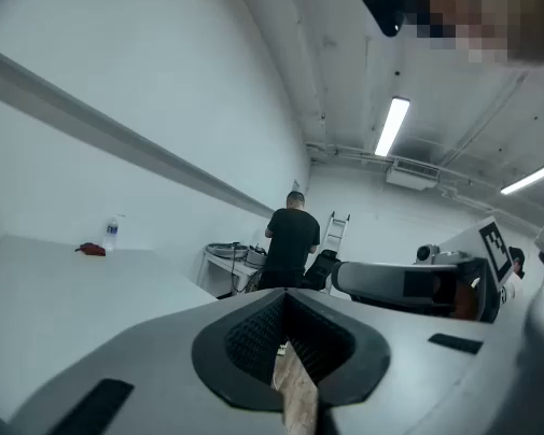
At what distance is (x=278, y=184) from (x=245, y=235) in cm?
92.0

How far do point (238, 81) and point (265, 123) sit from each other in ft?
2.009

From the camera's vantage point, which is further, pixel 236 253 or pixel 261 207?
pixel 261 207

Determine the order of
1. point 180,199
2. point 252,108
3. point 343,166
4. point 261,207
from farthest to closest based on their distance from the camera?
point 343,166, point 261,207, point 252,108, point 180,199

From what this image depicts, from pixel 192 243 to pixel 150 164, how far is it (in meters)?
0.747

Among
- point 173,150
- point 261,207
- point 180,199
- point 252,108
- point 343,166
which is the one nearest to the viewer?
point 173,150

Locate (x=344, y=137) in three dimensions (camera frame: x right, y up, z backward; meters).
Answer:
(1.302, 1.456, -2.595)

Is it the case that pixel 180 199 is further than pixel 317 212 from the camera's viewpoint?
No

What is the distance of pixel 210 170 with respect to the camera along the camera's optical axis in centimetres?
123.0

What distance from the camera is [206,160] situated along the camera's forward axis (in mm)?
1159

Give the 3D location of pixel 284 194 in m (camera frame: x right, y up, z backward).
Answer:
(0.219, 0.395, -2.730)

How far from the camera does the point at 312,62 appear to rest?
1.319 metres

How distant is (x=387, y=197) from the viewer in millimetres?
3244

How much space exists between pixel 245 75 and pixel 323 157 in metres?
2.701

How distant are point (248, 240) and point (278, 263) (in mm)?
925

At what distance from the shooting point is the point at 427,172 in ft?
7.457

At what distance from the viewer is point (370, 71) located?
1.232 meters

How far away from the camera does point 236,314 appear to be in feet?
0.243

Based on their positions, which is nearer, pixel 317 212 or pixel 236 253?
pixel 236 253

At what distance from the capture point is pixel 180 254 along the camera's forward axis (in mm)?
1255

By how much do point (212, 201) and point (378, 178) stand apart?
367.8 cm

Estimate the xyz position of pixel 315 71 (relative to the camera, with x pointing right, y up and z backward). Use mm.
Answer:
(475, 1661, -1419)

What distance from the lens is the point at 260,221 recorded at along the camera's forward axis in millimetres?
2381
